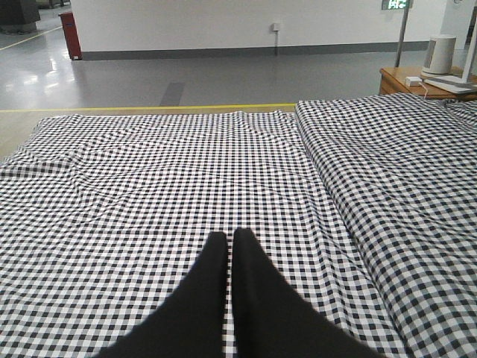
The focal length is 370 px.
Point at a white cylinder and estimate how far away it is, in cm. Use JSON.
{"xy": [437, 63], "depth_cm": 180.3}
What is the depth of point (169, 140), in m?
1.276
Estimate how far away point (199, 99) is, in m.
3.283
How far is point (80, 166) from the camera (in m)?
1.115
